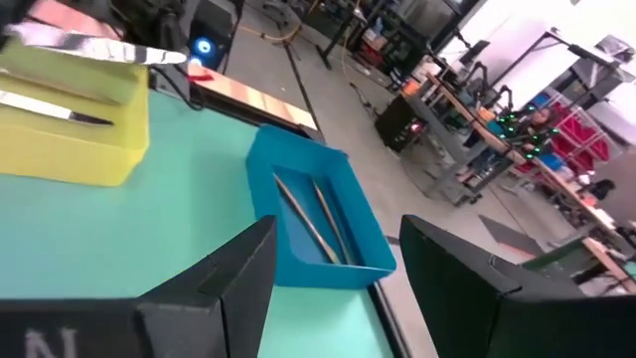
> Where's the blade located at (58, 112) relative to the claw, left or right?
left
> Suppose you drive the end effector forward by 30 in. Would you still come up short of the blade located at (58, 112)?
no
